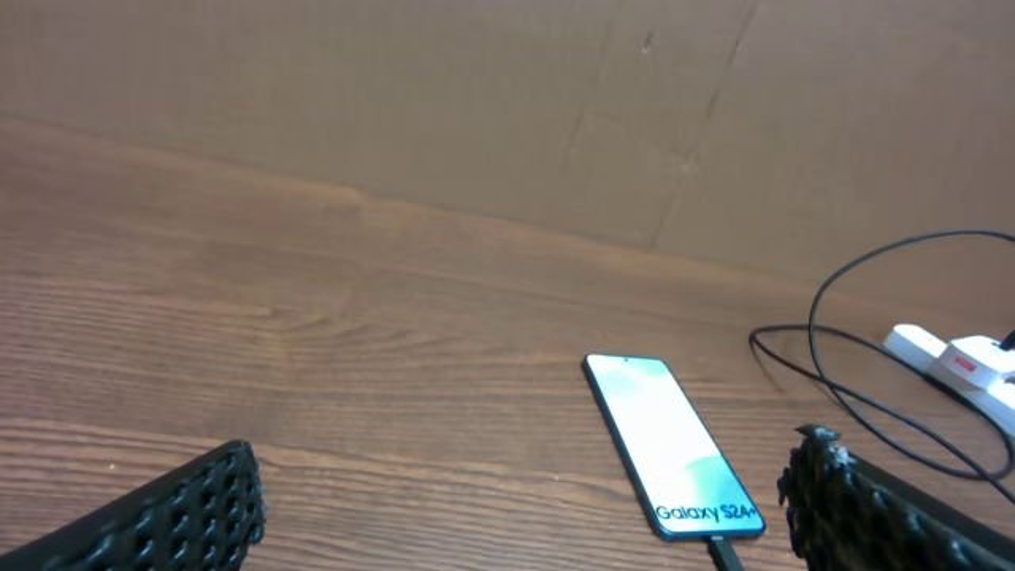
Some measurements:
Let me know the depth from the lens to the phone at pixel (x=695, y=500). Approximately 12.4 inches
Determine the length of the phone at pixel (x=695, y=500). Approximately 6.0 inches
